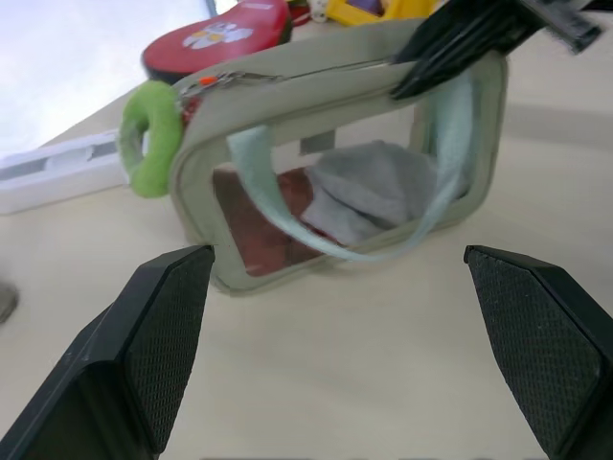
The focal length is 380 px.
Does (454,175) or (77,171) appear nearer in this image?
(454,175)

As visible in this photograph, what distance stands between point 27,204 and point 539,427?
1.682 ft

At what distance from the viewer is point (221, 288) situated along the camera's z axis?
0.303 meters

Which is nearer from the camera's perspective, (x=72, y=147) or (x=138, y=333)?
(x=138, y=333)

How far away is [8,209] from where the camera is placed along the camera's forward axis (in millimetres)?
425

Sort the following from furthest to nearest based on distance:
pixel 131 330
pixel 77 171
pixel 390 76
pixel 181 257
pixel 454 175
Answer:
pixel 77 171 > pixel 454 175 > pixel 390 76 > pixel 181 257 > pixel 131 330

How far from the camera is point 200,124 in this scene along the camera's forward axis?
8.53 inches

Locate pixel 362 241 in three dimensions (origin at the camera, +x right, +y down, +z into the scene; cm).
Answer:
(4.4, 0.8, 29.9)

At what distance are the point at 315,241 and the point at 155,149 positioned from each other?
116mm

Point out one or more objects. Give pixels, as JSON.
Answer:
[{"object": "green plush keychain", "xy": [147, 140]}]

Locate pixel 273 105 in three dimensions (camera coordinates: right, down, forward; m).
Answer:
(-0.019, -0.071, 0.212)

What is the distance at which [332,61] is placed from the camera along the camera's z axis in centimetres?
23.3

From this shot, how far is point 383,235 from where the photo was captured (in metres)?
0.297

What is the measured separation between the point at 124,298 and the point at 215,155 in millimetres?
167

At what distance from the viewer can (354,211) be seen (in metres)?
0.308

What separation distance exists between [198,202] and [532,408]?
209 mm

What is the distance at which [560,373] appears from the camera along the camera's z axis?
0.065 metres

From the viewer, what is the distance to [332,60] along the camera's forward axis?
0.765ft
